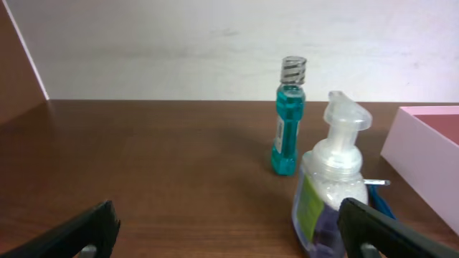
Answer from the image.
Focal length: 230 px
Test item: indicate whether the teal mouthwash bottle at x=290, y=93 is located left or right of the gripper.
right

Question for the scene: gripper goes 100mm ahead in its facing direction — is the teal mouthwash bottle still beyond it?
yes

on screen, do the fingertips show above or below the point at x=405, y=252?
above

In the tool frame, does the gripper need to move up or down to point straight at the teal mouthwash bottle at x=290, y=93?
down

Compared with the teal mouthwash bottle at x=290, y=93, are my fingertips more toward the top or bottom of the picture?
bottom

